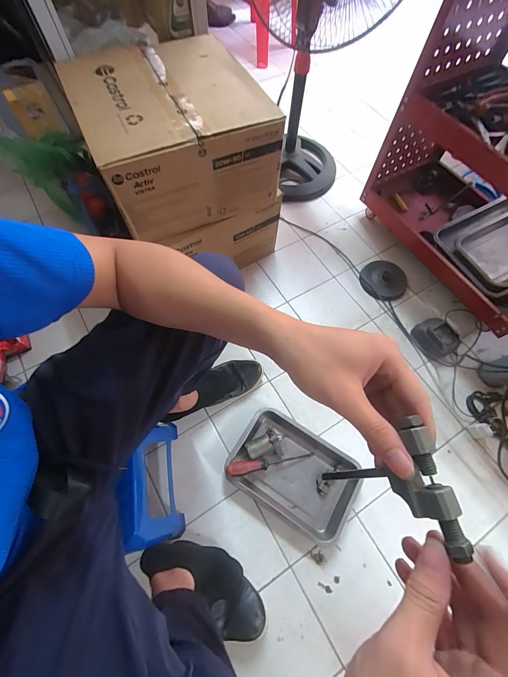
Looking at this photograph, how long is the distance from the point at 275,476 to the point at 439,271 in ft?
2.751

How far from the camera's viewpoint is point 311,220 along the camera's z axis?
3.506ft

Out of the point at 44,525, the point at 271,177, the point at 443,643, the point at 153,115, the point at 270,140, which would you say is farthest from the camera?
the point at 271,177

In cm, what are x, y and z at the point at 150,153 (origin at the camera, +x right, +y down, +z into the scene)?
(-19.6, -34.9, 54.1)

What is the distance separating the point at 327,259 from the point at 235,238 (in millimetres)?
352

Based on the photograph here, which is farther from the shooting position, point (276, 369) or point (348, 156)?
point (348, 156)

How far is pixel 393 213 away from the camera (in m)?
1.015

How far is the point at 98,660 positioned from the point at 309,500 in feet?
1.779

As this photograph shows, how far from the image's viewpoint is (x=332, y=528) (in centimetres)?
68.2

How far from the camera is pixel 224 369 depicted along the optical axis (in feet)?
2.714

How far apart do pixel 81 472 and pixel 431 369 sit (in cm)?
90.8

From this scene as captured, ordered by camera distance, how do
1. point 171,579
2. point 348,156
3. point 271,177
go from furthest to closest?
point 348,156 > point 271,177 > point 171,579

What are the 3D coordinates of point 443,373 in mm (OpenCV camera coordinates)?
(563, 105, 850)

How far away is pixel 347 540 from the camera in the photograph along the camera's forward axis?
0.696 meters

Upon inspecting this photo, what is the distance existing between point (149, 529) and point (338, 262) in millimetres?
924

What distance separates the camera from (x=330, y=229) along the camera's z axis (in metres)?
1.062

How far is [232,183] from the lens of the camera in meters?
0.670

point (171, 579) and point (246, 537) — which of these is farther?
point (246, 537)

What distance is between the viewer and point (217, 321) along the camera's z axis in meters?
0.273

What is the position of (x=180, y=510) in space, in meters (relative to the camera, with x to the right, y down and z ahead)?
(-0.181, 0.422, 0.704)

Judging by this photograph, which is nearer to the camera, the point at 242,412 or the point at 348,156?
the point at 242,412

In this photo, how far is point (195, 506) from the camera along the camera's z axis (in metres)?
0.710

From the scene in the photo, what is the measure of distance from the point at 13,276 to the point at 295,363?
0.760 ft
